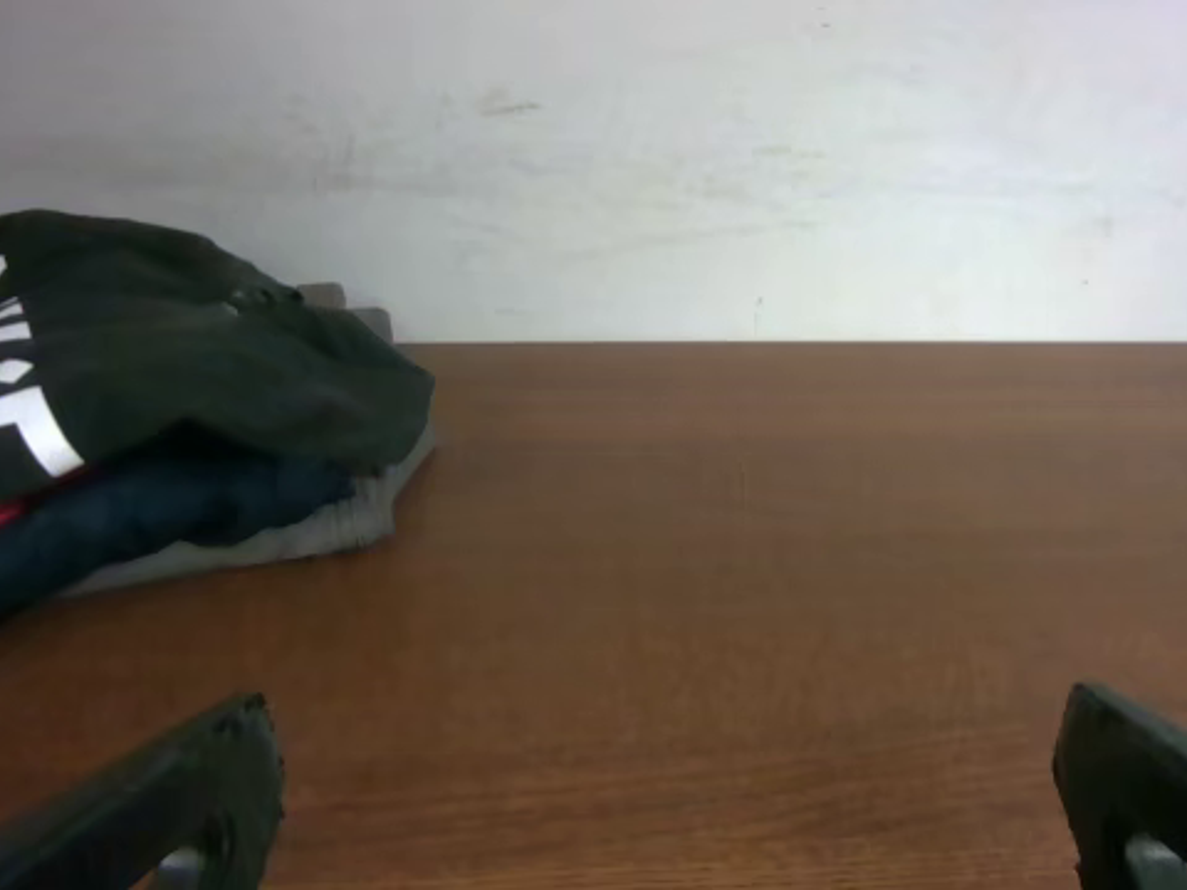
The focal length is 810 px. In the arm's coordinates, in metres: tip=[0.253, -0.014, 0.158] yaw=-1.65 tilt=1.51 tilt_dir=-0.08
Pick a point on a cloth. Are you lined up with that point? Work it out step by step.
Cloth: at (97, 334)
Going straight down, the gripper lands: below the image
Offset right in the image ≈ -0.239 m
Offset up in the image ≈ 0.241 m
Image right, in the arm's axes = (cos(yaw), sin(yaw)) = (cos(-1.65), sin(-1.65)) = (-0.079, -0.997)
Image up, in the arm's axes = (-sin(yaw), cos(yaw)) = (0.997, -0.079)
Move = offset right × image right + offset up × image up = -0.239 × (-0.079, -0.997) + 0.241 × (0.997, -0.079) = (0.259, 0.219) m
New position = tip + move = (0.253, -0.014) + (0.259, 0.219) = (0.512, 0.205) m
Distance to move = √(0.259² + 0.219²) = 0.339 m
Lined up (within 0.02 m)? 0.339 ≥ 0.02, so no
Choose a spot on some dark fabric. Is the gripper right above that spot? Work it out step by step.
Dark fabric: at (204, 493)
Going straight down, the gripper lands: below the image
Offset right in the image ≈ -0.197 m
Offset up in the image ≈ 0.217 m
Image right, in the arm's axes = (cos(yaw), sin(yaw)) = (cos(-1.65), sin(-1.65)) = (-0.079, -0.997)
Image up, in the arm's axes = (-sin(yaw), cos(yaw)) = (0.997, -0.079)
Move = offset right × image right + offset up × image up = -0.197 × (-0.079, -0.997) + 0.217 × (0.997, -0.079) = (0.232, 0.179) m
New position = tip + move = (0.253, -0.014) + (0.232, 0.179) = (0.485, 0.165) m
Distance to move = √(0.232² + 0.179²) = 0.293 m
Lined up (within 0.02 m)? 0.293 ≥ 0.02, so no
